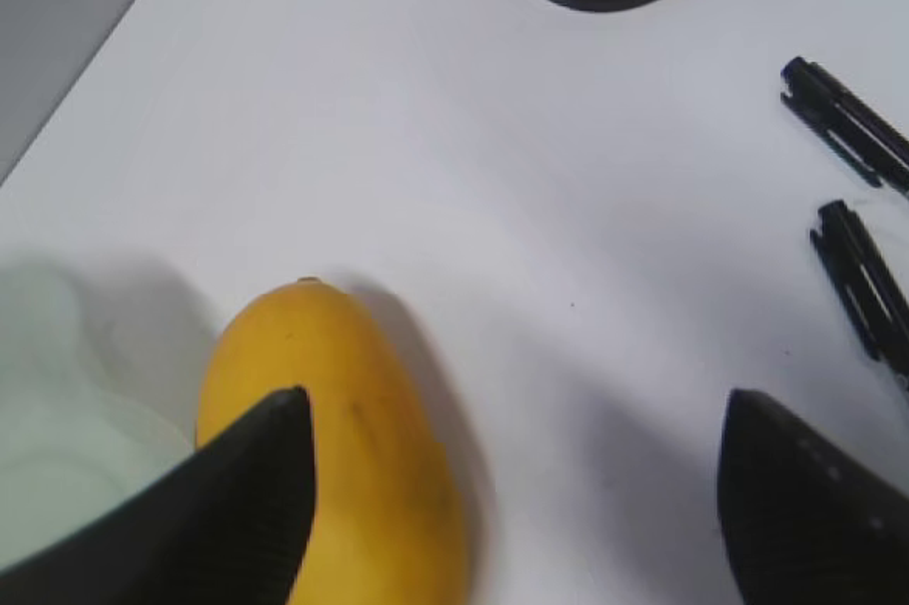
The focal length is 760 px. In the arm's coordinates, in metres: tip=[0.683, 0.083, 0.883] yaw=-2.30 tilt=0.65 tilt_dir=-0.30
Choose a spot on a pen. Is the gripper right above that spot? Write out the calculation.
Pen: pixel (861, 138)
Spot straight below the gripper: (619, 428)
Offset right in the image ≈ 0.070 m
Offset up in the image ≈ 0.080 m
Image right, in the arm's axes = (cos(yaw), sin(yaw)) = (cos(-2.30), sin(-2.30)) = (-0.666, -0.746)
Image up, in the arm's axes = (-sin(yaw), cos(yaw)) = (0.746, -0.666)
Move = offset right * image right + offset up * image up = 0.070 * (-0.666, -0.746) + 0.080 * (0.746, -0.666) = (0.013, -0.106) m
Target = tip + move = (0.683, 0.083) + (0.013, -0.106) = (0.696, -0.023) m
Distance to move = sqrt(0.013^2 + (-0.106)^2) = 0.107 m
Lined up (within 0.02 m)? 0.107 >= 0.02, so no
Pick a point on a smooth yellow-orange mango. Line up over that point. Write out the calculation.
Smooth yellow-orange mango: pixel (383, 574)
Spot straight below the gripper: (619, 428)
Offset right in the image ≈ -0.053 m
Offset up in the image ≈ -0.035 m
Image right, in the arm's axes = (cos(yaw), sin(yaw)) = (cos(-2.30), sin(-2.30)) = (-0.666, -0.746)
Image up, in the arm's axes = (-sin(yaw), cos(yaw)) = (0.746, -0.666)
Move = offset right * image right + offset up * image up = -0.053 * (-0.666, -0.746) + (-0.035) * (0.746, -0.666) = (0.009, 0.063) m
Target = tip + move = (0.683, 0.083) + (0.009, 0.063) = (0.692, 0.146) m
Distance to move = sqrt(0.009^2 + 0.063^2) = 0.064 m
Lined up before moving (within 0.02 m)? 0.064 >= 0.02, so no
